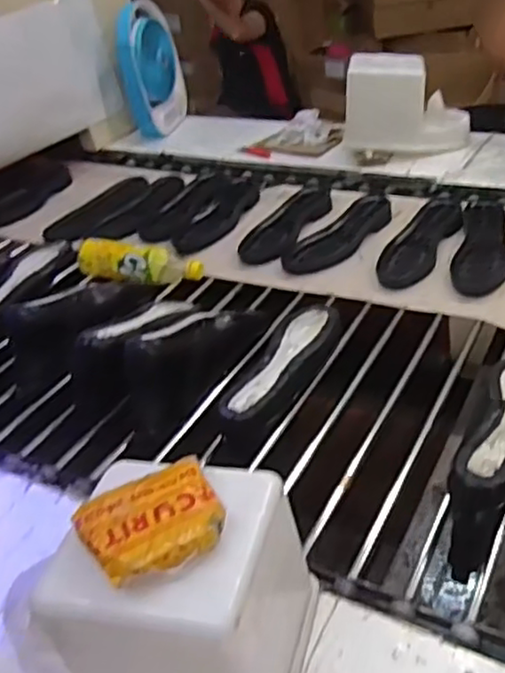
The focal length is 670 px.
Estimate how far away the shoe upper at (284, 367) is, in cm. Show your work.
Edges: (220, 414), (336, 311)
Actual span: about 20.1 cm
Span in pixels = sqrt((336 - 220)^2 + (414 - 311)^2) = 155 px
Depth = focal length * actual span / span in pixels = 670 * 20.1 / 155 = 86.9 cm
